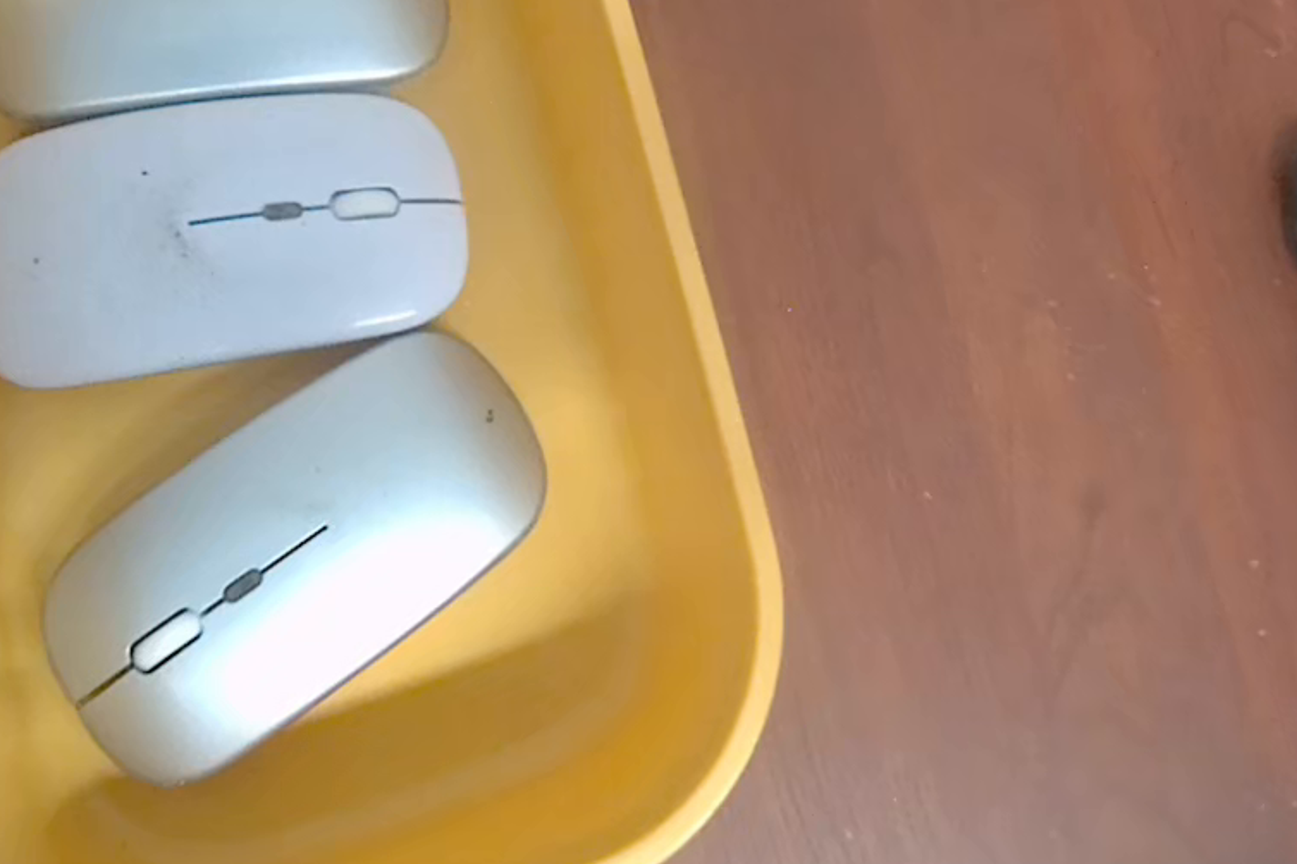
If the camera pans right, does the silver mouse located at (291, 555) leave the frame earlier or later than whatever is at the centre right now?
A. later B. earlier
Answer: B.
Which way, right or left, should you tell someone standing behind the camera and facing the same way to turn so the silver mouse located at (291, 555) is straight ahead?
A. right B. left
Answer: B.
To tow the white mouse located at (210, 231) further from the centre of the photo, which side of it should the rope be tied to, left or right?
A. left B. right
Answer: A.
